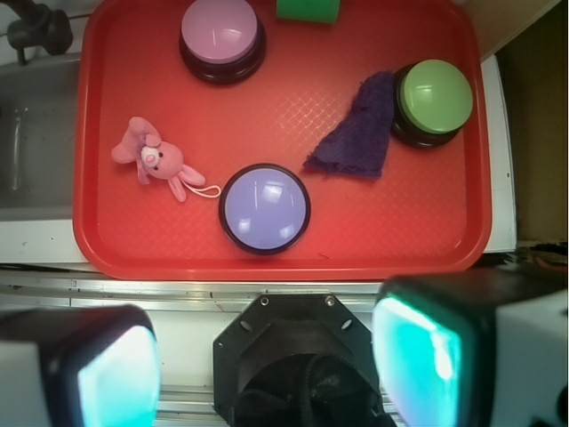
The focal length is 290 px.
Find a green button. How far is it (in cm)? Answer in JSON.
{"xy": [432, 96], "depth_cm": 26.7}
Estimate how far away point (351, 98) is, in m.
0.292
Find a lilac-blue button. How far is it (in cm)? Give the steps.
Position in the image: (263, 206)
Opposite edges: (219, 209), (309, 209)
Size in the image = 309 - 219 = 90 px
Physical size ≈ 8.0 cm
Depth = focal length * physical size / size in the image = 290 * 8.0 / 90 = 25.8 cm
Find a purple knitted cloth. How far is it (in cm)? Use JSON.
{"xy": [356, 138], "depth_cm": 27.4}
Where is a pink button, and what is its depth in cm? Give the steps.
Position in the image: (221, 35)
Opposite edges: (181, 32), (256, 32)
Size in the image = 256 - 181 = 75 px
Physical size ≈ 7.0 cm
Depth = focal length * physical size / size in the image = 290 * 7.0 / 75 = 27.1 cm
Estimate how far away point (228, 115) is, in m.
0.290
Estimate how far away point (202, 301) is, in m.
0.281
